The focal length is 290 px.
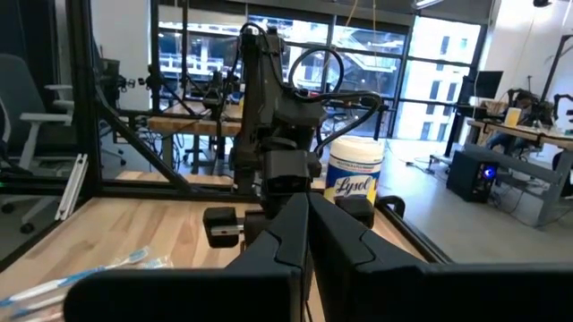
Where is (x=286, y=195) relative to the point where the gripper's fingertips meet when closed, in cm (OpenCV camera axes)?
(-0.9, 1.9, 18.9)

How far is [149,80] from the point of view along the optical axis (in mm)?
2225

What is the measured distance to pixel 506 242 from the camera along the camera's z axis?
2.337 metres

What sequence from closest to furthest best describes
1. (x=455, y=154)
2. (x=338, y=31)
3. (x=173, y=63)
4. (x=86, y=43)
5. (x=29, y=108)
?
(x=86, y=43) < (x=29, y=108) < (x=455, y=154) < (x=173, y=63) < (x=338, y=31)

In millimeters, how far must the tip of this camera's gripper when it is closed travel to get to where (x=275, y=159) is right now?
190

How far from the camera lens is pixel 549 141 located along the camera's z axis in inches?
101.94

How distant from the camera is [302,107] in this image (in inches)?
12.60

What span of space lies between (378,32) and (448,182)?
2.657 m

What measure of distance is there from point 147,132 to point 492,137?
3.797 m

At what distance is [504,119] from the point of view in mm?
3288

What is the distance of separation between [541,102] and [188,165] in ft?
12.202

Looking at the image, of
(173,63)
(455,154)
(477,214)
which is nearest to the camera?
(477,214)

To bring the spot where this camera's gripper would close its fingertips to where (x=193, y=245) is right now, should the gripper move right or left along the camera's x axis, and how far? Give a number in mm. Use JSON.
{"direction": "left", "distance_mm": 185}

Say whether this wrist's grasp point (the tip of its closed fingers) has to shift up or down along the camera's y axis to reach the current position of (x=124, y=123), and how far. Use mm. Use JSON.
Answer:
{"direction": "up", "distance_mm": 99}

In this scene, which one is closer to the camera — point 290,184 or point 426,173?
point 290,184

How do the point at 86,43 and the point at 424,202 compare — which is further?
the point at 424,202

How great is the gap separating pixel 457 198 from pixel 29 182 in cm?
349.8

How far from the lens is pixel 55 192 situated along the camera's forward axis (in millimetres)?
693

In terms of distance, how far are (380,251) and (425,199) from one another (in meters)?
3.308

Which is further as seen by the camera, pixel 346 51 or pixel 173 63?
pixel 346 51

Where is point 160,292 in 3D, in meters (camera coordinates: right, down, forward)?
(-0.015, 0.016, 0.034)

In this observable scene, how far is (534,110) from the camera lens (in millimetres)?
3037

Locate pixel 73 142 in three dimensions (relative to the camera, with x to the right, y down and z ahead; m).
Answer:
(-1.400, -0.106, 1.916)

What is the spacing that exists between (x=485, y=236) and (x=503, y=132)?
1311 mm

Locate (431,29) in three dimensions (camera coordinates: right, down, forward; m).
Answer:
(2.382, -2.102, 4.687)

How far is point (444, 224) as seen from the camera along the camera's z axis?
2.522 meters

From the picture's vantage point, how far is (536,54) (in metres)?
4.094
